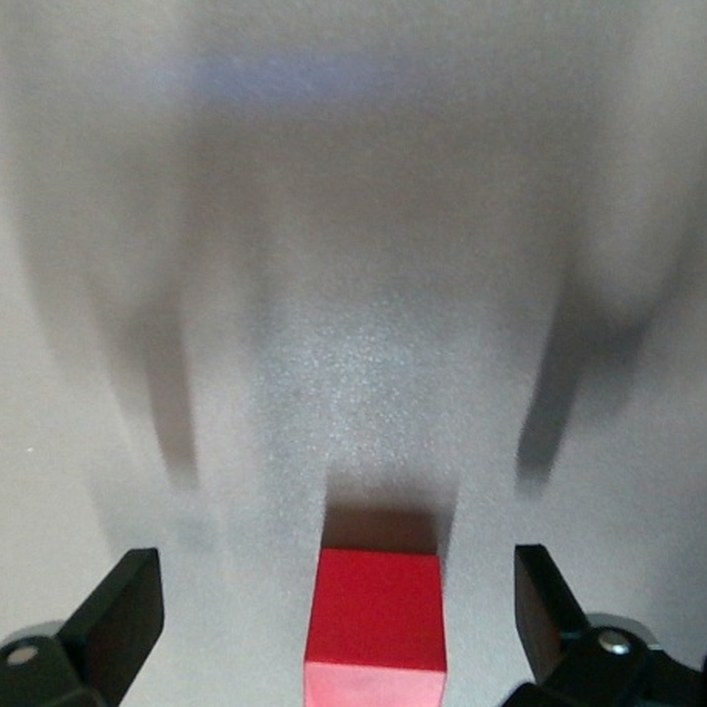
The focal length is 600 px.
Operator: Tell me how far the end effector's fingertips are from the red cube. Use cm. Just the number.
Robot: 2.8
